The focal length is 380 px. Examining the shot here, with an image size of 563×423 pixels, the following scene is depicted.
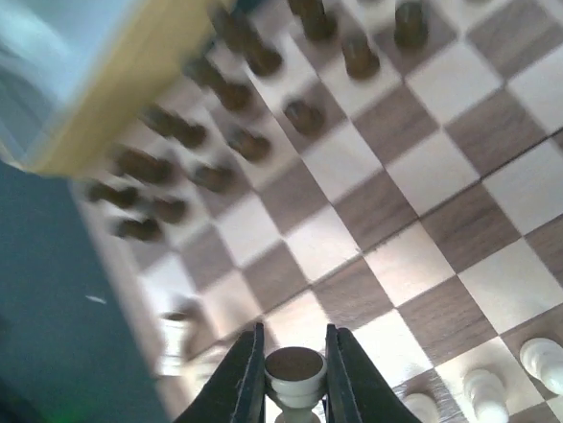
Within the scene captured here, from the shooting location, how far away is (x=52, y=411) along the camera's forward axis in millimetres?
283

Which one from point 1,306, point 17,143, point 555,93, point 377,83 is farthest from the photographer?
point 1,306

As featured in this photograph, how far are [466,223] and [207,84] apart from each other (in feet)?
0.441

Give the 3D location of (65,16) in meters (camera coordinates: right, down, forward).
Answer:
(-0.178, -0.160, 0.310)

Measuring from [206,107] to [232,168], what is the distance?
4.1cm

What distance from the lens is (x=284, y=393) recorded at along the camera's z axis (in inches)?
3.39

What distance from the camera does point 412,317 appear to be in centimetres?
16.8

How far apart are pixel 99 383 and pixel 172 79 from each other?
0.726 ft

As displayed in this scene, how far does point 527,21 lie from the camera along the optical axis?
6.27 inches

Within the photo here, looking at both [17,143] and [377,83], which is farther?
[17,143]

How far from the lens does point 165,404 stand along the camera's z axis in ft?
0.800

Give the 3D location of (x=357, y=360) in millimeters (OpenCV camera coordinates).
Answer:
(14, 28, 71)

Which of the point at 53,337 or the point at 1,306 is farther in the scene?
the point at 1,306

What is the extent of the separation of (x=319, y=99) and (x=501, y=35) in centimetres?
8.4

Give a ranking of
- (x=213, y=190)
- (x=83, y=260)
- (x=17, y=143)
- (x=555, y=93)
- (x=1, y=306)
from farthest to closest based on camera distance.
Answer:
(x=1, y=306), (x=83, y=260), (x=17, y=143), (x=213, y=190), (x=555, y=93)

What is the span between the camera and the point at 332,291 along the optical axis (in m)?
0.182

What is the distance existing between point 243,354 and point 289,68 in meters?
0.165

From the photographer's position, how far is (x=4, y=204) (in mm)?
323

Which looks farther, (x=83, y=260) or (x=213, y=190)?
(x=83, y=260)

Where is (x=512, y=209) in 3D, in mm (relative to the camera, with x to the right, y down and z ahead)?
(97, -1, 156)

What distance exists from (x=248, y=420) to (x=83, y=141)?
22.6 cm

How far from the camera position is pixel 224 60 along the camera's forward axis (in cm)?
21.7

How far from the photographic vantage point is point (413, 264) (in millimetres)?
169
